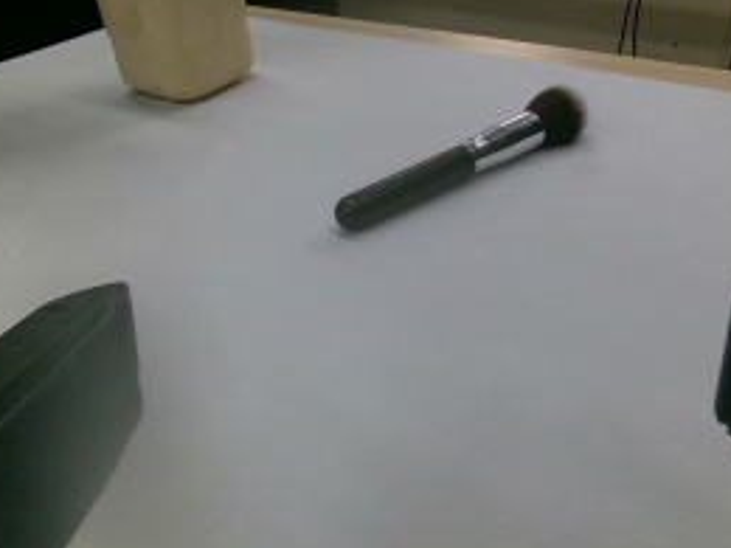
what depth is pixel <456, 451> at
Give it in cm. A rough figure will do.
19 cm.

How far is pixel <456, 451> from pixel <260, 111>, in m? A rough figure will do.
0.30 m.

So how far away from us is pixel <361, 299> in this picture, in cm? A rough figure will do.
25 cm.

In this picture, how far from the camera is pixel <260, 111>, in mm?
417 mm.

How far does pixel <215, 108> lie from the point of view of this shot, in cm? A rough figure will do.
43 cm.

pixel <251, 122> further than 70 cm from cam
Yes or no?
No.

